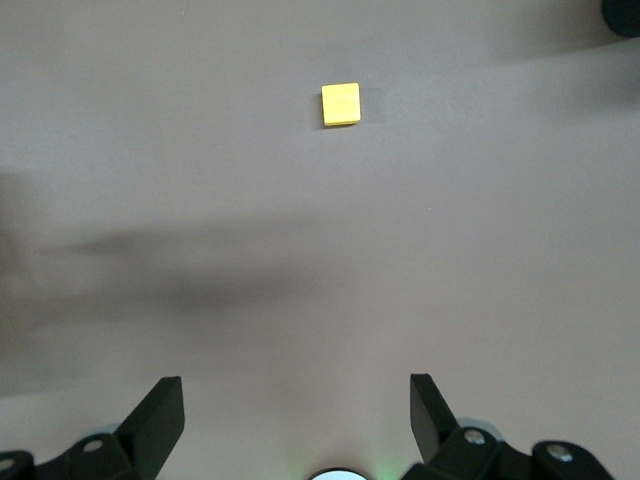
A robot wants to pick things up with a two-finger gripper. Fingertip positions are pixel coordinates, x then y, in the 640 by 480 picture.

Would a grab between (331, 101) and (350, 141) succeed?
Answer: No

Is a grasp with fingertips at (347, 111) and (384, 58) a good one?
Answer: No

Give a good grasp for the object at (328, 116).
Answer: [[316, 107], [364, 105]]

